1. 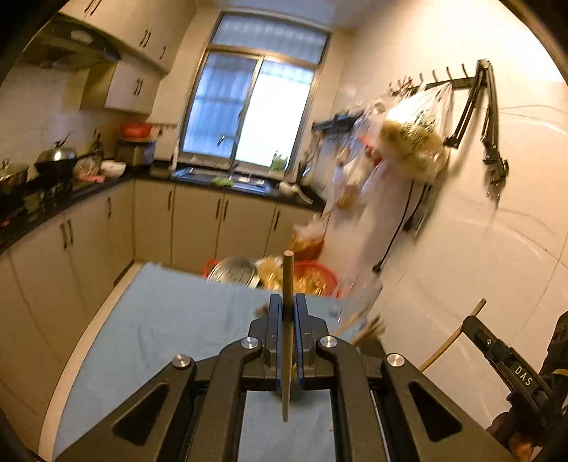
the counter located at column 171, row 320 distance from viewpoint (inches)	16.9
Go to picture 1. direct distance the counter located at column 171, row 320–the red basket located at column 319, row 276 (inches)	30.2
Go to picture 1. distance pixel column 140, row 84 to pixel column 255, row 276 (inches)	69.7
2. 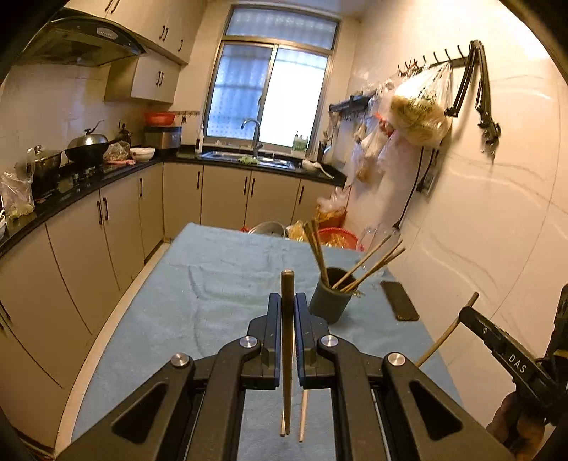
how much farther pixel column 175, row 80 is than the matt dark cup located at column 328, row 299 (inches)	41.4
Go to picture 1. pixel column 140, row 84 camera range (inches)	43.6
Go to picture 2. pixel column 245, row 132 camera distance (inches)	77.2
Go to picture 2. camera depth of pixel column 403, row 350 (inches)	15.4
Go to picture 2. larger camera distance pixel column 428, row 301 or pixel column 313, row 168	pixel column 313, row 168
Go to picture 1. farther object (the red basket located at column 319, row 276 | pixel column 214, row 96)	pixel column 214, row 96
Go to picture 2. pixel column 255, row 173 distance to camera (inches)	59.9
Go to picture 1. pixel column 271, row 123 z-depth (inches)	72.0
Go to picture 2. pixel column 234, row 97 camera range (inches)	70.5
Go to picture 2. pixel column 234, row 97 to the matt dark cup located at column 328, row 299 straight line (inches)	86.0
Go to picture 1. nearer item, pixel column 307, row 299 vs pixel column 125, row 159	pixel column 307, row 299
